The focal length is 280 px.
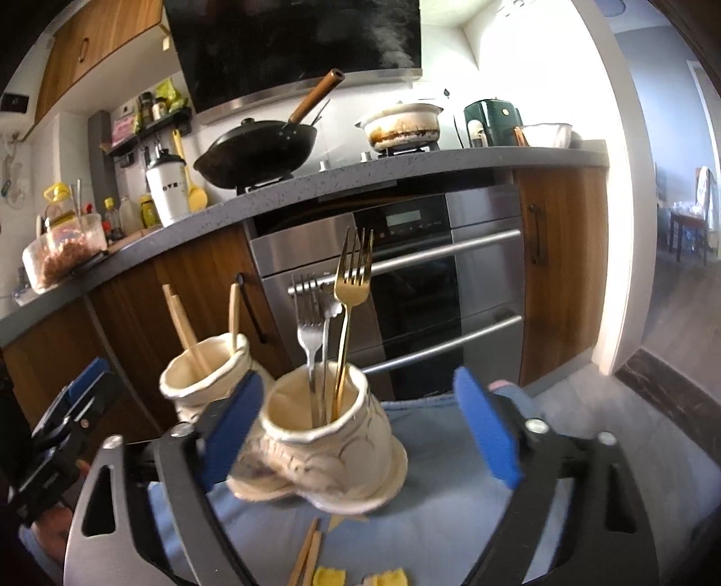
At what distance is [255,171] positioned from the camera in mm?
619

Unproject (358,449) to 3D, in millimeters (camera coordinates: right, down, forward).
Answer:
(-2, 98, 161)

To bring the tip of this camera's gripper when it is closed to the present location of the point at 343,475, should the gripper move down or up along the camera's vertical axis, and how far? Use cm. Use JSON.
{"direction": "down", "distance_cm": 8.1}

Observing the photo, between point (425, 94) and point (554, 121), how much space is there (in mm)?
541

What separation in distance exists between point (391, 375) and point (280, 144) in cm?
60.8

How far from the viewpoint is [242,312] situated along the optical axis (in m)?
0.515

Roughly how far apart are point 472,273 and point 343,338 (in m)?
0.462

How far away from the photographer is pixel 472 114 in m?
0.859

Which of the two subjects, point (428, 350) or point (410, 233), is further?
point (428, 350)

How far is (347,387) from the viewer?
0.676 feet

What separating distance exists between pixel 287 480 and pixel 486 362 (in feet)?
2.053

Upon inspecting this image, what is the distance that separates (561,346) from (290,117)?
1019 millimetres

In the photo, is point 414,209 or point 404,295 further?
point 404,295

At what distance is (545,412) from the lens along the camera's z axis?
2.367 ft

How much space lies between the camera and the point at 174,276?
46.7 centimetres

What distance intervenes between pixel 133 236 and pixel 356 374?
0.533 meters

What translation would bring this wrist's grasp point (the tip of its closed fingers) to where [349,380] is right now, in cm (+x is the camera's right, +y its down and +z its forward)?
(-1.0, 2.5, 7.2)

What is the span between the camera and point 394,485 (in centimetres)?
19.0

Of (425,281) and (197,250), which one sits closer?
(197,250)

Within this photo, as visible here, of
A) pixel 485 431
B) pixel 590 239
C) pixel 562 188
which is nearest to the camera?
pixel 485 431

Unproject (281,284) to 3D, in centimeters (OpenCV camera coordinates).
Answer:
(-15.1, -2.5, 51.6)

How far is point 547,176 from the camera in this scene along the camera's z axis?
53.4cm

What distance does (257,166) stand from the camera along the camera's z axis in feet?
1.983

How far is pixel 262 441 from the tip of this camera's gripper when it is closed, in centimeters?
10.6

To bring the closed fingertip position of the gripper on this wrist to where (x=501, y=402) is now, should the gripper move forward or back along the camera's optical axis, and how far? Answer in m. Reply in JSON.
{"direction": "back", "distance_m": 0.049}

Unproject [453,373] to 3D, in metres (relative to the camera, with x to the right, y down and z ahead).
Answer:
(0.233, 0.192, 0.658)

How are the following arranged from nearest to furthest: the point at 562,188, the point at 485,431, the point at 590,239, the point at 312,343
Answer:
the point at 485,431
the point at 312,343
the point at 562,188
the point at 590,239
